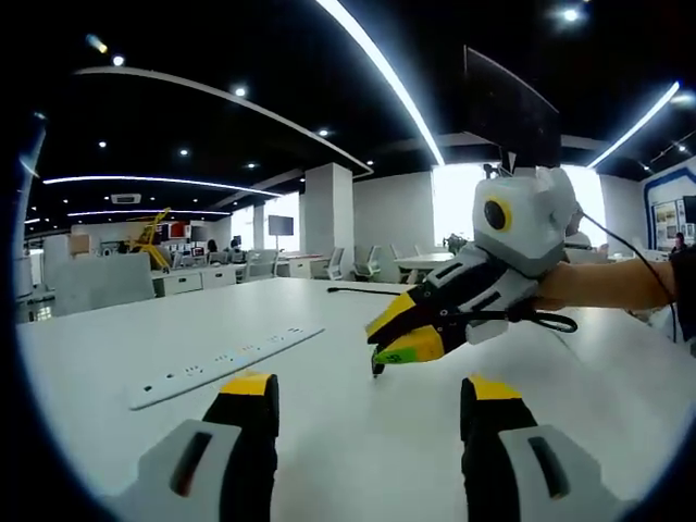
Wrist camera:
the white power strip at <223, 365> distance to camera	20.5 cm
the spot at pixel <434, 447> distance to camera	10.9 cm
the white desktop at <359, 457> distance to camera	10.6 cm
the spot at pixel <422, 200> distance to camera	481.0 cm
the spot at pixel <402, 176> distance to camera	497.6 cm
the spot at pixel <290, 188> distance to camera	588.6 cm
